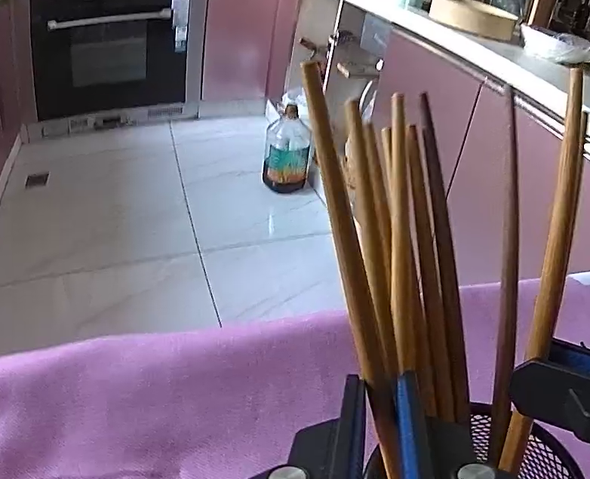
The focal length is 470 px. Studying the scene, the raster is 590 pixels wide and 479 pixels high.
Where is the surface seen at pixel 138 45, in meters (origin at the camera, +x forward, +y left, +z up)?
(1.913, 0.742, 0.878)

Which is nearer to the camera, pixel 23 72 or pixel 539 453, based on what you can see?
pixel 539 453

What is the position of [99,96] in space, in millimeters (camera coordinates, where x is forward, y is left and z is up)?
(1997, 947, 676)

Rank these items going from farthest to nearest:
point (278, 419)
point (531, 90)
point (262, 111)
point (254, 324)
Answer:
point (262, 111), point (531, 90), point (254, 324), point (278, 419)

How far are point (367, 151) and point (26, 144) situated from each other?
2.293m

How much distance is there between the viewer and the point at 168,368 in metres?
0.268

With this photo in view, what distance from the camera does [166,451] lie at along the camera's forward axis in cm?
23.5

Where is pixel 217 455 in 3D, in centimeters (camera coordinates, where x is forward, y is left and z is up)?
(23.8, 4.7, -11.9)

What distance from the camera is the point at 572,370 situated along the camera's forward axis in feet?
0.360

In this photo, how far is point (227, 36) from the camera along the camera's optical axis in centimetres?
202.3

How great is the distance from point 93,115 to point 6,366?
2.079 metres

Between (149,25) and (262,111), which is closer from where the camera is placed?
(149,25)

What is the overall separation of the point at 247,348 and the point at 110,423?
9.9 cm

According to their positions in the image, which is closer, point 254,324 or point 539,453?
point 539,453

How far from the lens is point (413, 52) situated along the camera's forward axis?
1062mm

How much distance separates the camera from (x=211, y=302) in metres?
1.323

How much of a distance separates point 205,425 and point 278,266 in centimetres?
121.8

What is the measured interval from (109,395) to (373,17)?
136.3cm

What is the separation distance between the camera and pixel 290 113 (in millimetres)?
1638

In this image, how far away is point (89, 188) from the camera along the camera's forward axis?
1.708 meters

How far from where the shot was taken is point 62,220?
1546mm

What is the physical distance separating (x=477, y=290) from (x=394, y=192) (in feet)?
0.773

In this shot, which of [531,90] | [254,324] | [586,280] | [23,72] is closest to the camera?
[254,324]
